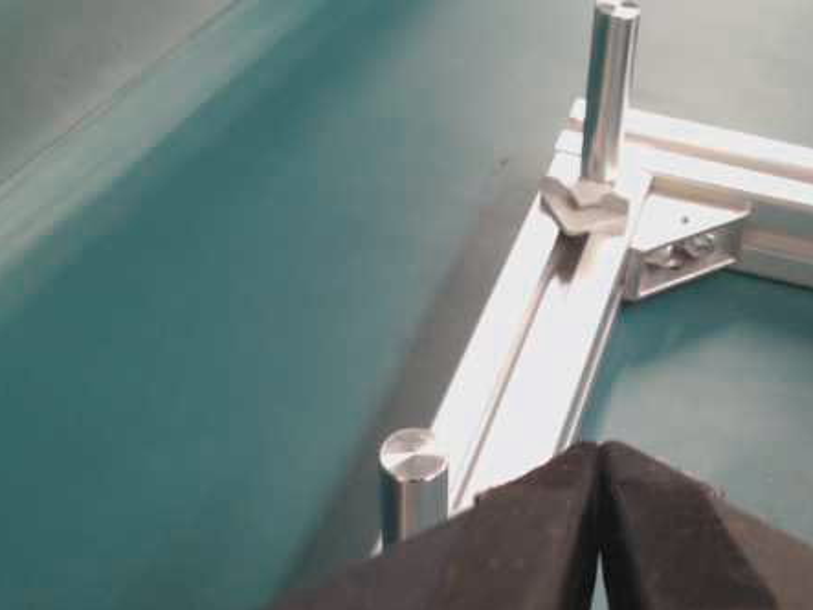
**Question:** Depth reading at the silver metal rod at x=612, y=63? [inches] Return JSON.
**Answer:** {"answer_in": 12.8}

